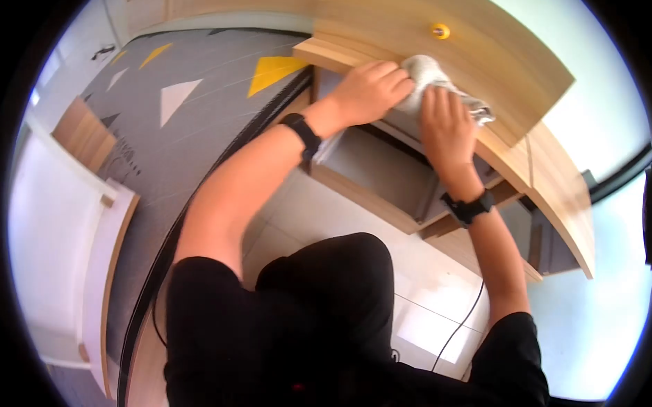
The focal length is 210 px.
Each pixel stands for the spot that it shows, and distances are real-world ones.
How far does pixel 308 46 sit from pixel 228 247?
0.32m

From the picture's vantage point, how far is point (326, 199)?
684mm

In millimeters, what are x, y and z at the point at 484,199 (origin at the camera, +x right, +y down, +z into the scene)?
(210, -9, 229)

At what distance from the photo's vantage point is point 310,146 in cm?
25.4

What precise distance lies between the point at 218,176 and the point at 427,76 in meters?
0.29

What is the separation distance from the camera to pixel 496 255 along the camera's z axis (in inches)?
8.37

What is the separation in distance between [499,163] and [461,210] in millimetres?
101

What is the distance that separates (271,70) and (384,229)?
57.2 centimetres

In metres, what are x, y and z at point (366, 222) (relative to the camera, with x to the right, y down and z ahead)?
(0.130, 0.061, 0.681)

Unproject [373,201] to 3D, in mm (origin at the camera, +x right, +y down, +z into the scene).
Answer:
(148, -6, 655)

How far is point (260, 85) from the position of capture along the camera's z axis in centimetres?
33.0

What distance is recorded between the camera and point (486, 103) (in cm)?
21.7

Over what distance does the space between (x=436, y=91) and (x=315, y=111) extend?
0.534 ft

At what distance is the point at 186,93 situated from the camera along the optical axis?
33.1 centimetres

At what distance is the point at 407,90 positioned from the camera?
9.23 inches

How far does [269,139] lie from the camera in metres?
0.23

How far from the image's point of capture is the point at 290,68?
34.5 cm
